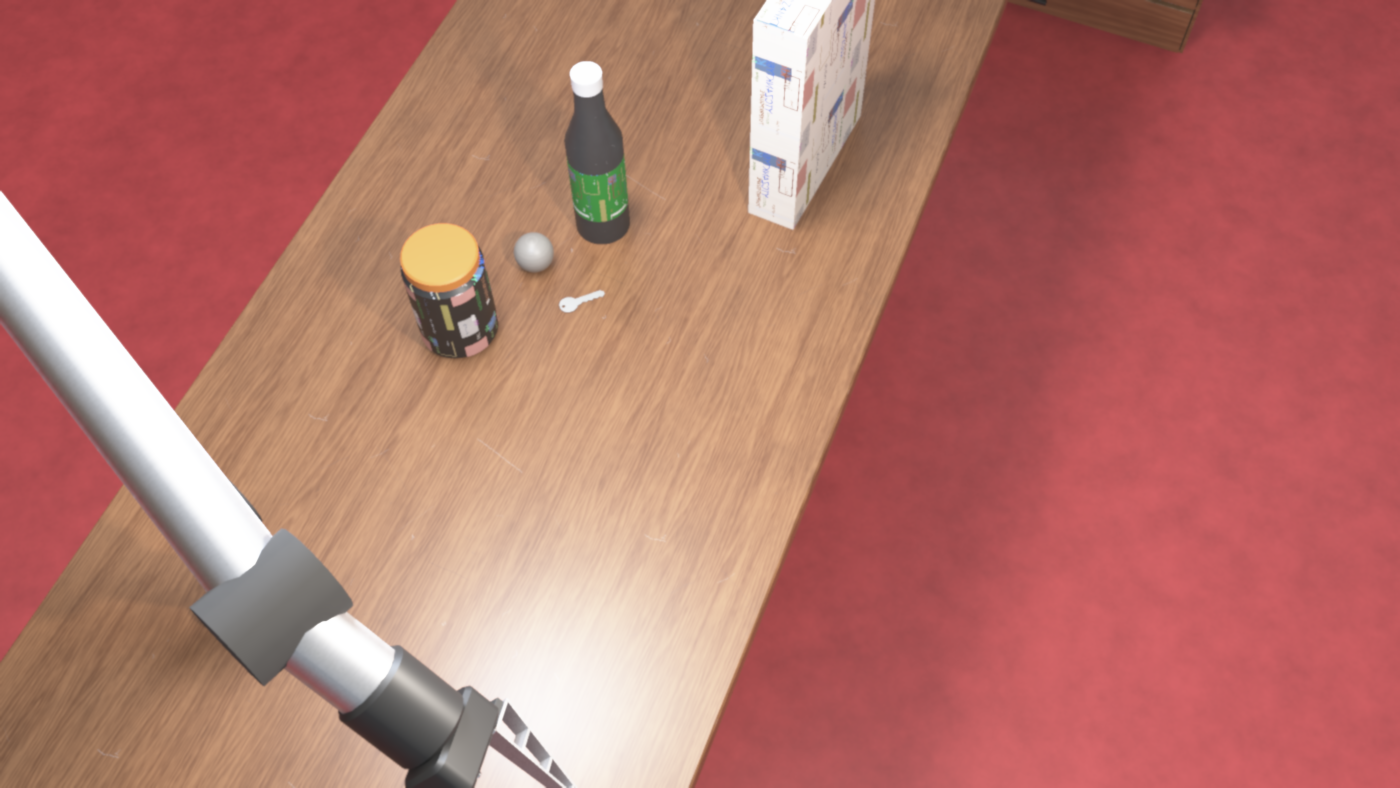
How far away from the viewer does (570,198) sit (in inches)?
61.16

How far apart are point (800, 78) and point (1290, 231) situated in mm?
1548

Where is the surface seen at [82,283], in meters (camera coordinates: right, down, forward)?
(-1.115, -0.200, 2.499)

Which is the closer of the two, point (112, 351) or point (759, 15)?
point (112, 351)

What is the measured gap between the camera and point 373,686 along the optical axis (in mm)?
777

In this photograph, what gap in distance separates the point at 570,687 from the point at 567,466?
228 mm

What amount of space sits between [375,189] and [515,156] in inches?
6.38

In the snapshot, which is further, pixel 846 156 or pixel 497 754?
pixel 846 156

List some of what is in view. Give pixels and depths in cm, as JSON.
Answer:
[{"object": "key", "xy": [574, 303], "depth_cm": 147.5}, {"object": "box", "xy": [803, 98], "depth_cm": 135.3}]

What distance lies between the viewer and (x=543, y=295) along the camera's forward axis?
58.43 inches

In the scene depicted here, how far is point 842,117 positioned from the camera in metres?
1.533

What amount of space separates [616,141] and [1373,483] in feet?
4.958

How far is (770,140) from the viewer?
4.669 feet

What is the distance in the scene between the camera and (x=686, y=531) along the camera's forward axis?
1336mm

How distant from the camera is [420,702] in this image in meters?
0.787

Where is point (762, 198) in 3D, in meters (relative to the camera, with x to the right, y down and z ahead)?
(0.068, -0.213, 1.507)

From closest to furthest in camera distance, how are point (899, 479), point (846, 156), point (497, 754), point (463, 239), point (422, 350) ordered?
point (497, 754)
point (463, 239)
point (422, 350)
point (846, 156)
point (899, 479)

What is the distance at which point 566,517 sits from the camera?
1345mm
